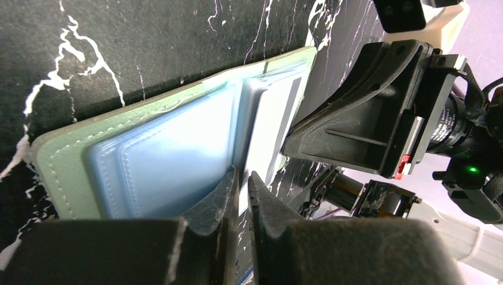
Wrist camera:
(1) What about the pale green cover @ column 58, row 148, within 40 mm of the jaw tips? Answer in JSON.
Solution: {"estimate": false}
